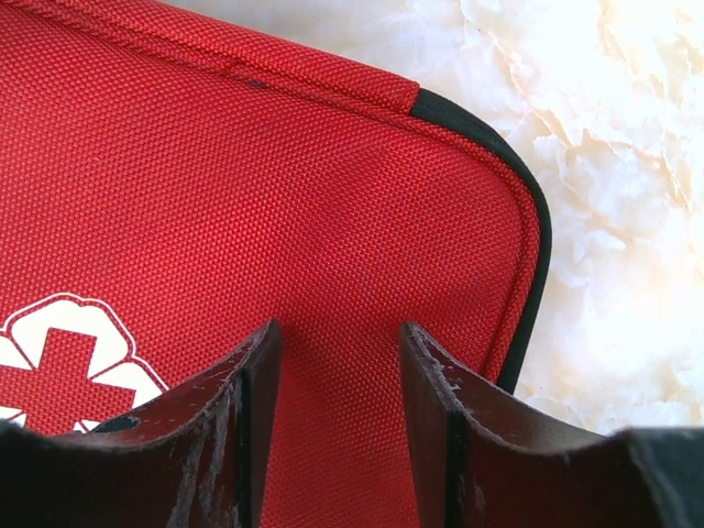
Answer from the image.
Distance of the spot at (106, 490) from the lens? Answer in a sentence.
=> I'd say 4.7 cm.
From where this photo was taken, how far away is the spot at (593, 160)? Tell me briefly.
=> 23.5 cm, roughly.
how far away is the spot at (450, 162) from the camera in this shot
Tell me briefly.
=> Approximately 15.0 cm.
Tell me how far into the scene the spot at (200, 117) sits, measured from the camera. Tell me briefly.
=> About 13.9 cm.
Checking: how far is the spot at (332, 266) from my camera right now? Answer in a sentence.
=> I'd say 14.8 cm.
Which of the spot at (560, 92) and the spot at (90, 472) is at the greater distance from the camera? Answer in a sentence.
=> The spot at (560, 92) sits farther back.
